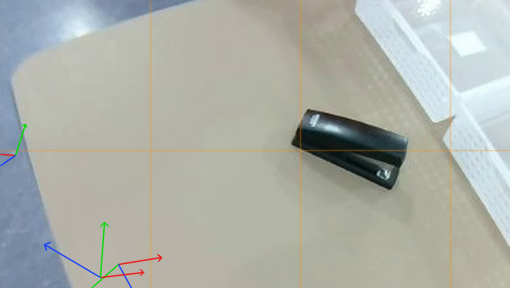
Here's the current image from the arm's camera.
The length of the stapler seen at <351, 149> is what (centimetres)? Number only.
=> 11.0
